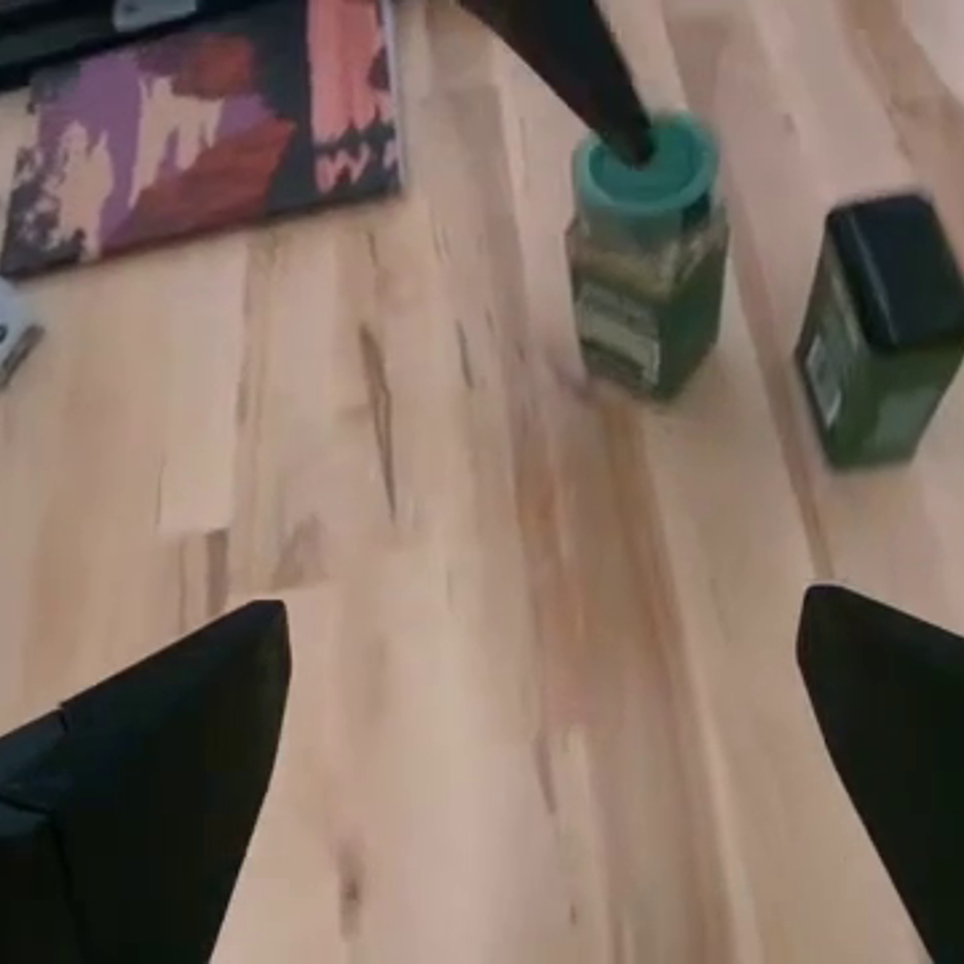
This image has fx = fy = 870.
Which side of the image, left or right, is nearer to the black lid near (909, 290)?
right
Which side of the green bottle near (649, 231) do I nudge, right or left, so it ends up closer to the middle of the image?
right
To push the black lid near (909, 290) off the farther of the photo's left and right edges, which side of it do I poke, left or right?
right
